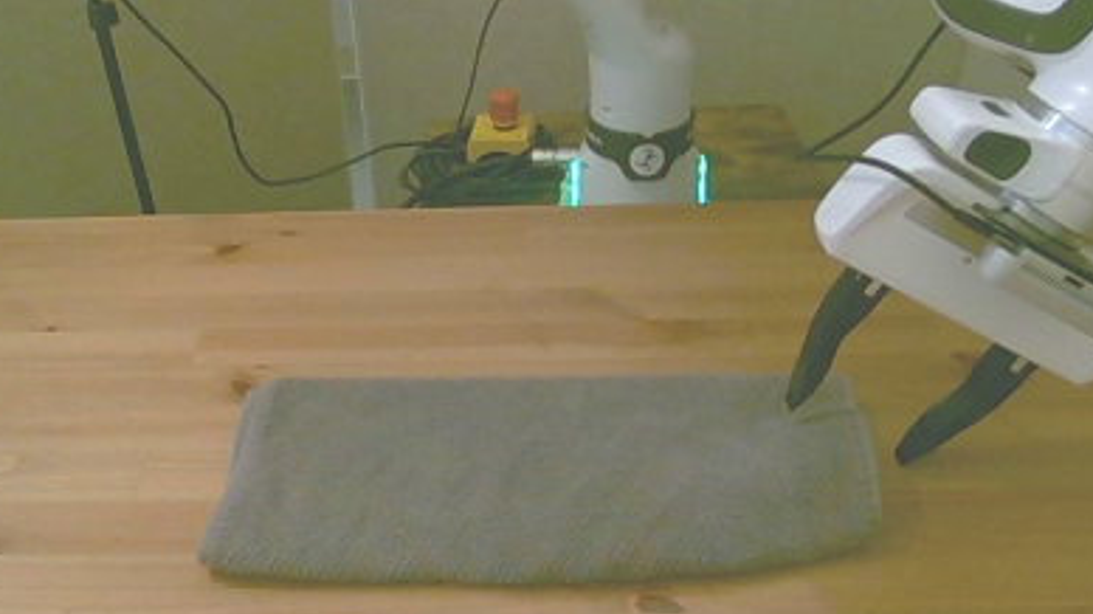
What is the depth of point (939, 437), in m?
0.679
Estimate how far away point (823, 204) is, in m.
0.629
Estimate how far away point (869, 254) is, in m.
0.617
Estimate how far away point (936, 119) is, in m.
0.584
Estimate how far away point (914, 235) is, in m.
0.611
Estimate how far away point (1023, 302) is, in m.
0.627
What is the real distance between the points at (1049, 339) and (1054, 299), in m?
0.025
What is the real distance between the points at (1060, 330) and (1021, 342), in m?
0.022
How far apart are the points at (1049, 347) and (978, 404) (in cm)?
5.3
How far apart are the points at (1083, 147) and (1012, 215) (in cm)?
5.0
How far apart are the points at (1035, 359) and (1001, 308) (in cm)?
4.9
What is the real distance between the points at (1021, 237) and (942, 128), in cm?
8.6
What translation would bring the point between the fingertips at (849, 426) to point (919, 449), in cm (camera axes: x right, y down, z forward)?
4.1, 1.3, -0.8
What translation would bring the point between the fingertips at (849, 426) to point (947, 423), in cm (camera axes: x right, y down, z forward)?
5.4, -0.4, -1.7
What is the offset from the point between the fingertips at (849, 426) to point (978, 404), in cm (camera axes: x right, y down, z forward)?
7.0, -1.6, -2.4
